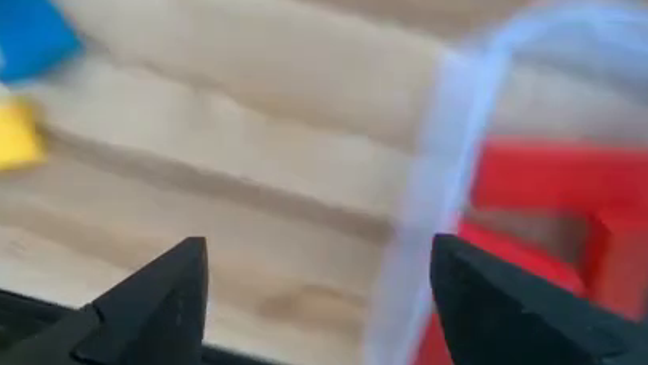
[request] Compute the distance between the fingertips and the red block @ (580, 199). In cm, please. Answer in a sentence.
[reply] The straight-line distance between the gripper tips and the red block @ (580, 199) is 17.0 cm.
